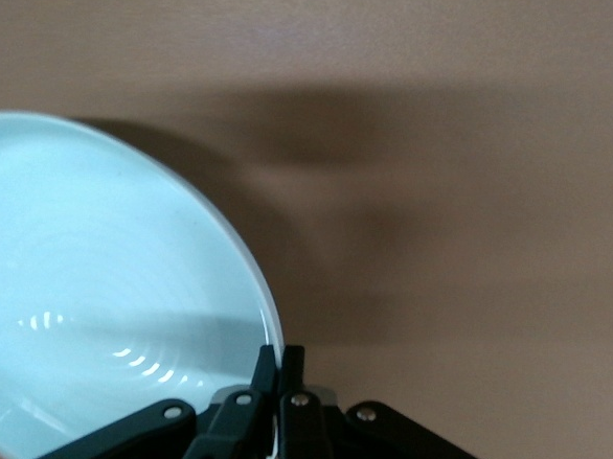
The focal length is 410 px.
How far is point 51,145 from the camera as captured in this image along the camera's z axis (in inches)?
5.96

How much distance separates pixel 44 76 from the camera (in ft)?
0.501

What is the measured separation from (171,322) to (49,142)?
0.280ft

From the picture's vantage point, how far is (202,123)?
159 mm

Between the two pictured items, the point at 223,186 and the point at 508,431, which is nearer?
the point at 223,186

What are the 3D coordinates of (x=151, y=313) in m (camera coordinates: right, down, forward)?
(-0.067, 0.036, 0.175)

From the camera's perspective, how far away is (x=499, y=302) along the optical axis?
0.187 m

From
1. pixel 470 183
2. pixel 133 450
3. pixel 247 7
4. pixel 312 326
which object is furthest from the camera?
pixel 312 326

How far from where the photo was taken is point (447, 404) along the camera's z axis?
211 mm

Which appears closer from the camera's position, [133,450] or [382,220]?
[133,450]

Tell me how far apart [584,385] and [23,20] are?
0.973ft

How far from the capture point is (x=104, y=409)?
0.192 metres

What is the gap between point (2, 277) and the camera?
17.8cm

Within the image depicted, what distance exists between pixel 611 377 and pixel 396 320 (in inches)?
4.63

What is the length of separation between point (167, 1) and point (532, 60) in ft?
0.443

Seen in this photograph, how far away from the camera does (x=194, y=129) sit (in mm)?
159

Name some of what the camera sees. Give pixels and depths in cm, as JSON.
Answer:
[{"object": "plate", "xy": [100, 287], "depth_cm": 17.5}]

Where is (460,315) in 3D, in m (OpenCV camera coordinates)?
(0.073, 0.041, 0.190)
